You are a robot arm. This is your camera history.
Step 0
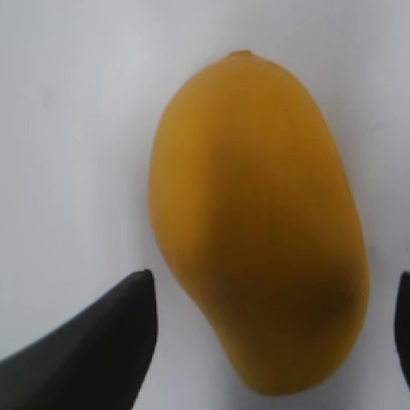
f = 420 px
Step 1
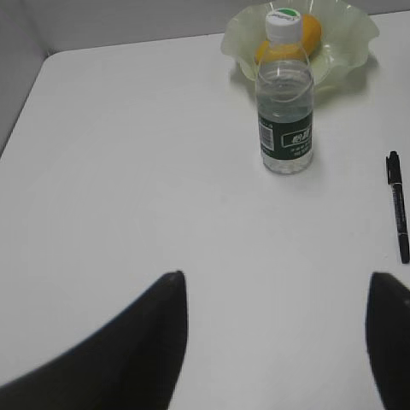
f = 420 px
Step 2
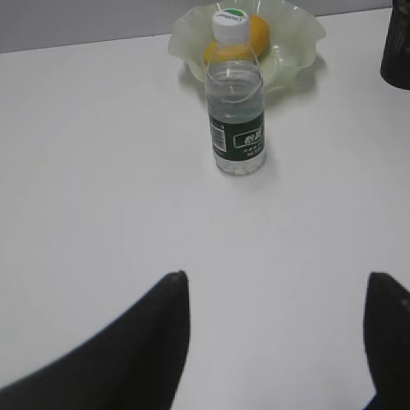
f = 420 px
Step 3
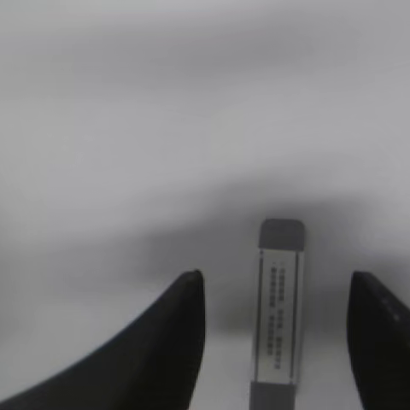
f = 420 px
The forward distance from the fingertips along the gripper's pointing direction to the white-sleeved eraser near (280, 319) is 1.5cm.
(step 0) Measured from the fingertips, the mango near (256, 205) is 3.2cm away.
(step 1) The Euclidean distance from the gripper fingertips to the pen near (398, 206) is 33.6cm.
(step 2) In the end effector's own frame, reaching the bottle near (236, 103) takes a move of 3.3cm left, 0.9cm up and 30.7cm forward.
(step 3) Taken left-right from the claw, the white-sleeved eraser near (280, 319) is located 0.2cm right.
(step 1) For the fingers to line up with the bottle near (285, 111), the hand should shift 1.4cm right.
